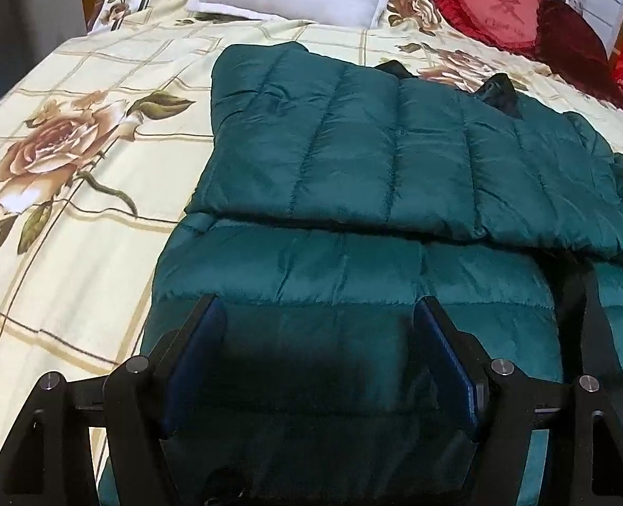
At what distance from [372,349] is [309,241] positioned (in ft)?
0.188

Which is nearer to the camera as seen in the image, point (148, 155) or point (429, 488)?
point (429, 488)

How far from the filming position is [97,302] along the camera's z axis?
150mm

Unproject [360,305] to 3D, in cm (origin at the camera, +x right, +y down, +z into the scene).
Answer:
(2.0, 2.2, 13.5)

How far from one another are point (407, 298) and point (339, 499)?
0.290 ft

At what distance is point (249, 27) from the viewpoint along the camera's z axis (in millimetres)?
428

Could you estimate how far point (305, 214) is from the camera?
149mm

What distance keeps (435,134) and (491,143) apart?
39 millimetres

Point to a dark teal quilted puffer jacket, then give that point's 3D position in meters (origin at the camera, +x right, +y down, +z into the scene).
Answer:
[375, 172], at (0.031, -0.039, 0.155)

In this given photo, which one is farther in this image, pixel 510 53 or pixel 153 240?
pixel 510 53

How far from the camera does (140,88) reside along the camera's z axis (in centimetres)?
28.9

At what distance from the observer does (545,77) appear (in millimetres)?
475

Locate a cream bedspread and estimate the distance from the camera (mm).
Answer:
(57, 246), 166 mm

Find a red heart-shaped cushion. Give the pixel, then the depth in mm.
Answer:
(486,2), 605 mm

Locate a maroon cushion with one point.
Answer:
[572,40]

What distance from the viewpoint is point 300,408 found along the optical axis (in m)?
0.109

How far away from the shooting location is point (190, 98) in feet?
0.907

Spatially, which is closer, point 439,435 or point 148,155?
point 439,435

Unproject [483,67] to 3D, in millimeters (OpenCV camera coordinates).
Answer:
(284, -300, 420)

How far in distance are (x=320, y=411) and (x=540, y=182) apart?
17.3 centimetres

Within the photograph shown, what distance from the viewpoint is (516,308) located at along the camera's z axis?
13.9cm
